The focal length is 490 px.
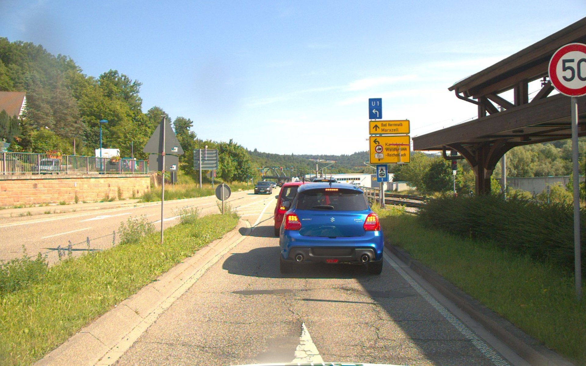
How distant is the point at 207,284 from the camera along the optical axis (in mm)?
7370

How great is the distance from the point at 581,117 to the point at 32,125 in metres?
79.4

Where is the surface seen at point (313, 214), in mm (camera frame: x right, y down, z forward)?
(248, 525, 7950)

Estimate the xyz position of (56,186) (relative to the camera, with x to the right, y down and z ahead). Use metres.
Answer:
(-12.57, 0.33, 25.71)

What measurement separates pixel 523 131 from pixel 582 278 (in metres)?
5.60

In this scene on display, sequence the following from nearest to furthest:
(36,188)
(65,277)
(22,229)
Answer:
(65,277)
(22,229)
(36,188)

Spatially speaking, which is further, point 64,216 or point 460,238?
point 64,216

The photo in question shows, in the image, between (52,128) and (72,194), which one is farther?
(52,128)

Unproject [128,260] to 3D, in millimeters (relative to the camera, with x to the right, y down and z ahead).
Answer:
(-2778, 1266, 8111)

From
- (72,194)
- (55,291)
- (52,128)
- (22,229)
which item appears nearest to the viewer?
(55,291)

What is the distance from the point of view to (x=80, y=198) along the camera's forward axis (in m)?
27.9

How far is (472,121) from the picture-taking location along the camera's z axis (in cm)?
1232

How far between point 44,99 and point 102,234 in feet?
227

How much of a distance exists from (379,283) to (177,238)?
16.1ft

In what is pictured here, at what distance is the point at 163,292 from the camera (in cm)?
656

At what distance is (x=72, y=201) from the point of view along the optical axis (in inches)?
1067

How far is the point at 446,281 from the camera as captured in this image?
717 cm

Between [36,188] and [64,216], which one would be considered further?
[36,188]

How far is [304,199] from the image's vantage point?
7984 millimetres

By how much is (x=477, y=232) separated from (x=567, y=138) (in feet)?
15.2

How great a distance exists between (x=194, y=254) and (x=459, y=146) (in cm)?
964

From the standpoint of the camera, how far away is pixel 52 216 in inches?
786

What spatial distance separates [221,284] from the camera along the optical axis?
7.45 metres
